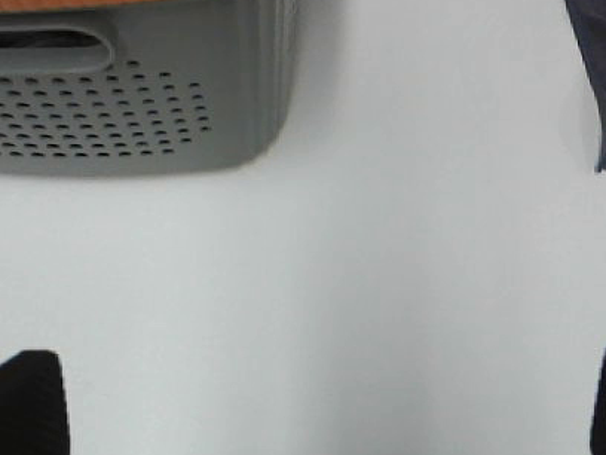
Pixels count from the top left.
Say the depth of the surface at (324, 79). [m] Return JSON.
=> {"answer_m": 0.420}
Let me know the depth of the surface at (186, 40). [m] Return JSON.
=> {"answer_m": 0.269}
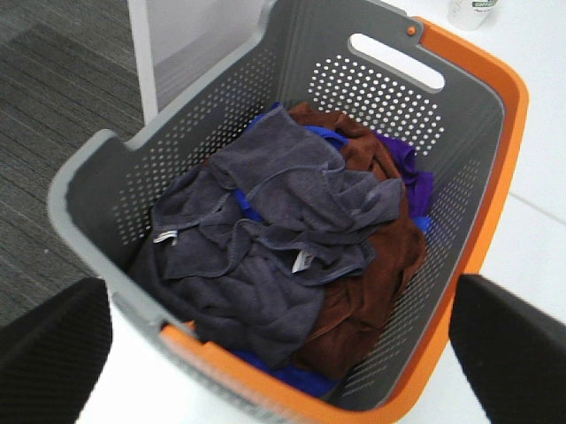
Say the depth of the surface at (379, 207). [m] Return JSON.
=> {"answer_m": 0.410}
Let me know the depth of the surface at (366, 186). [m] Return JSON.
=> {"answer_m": 0.427}
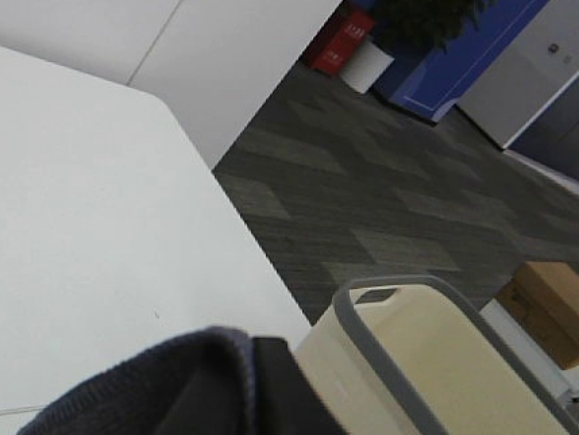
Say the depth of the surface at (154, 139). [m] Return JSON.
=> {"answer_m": 1.054}
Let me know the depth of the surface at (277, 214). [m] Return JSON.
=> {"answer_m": 2.832}
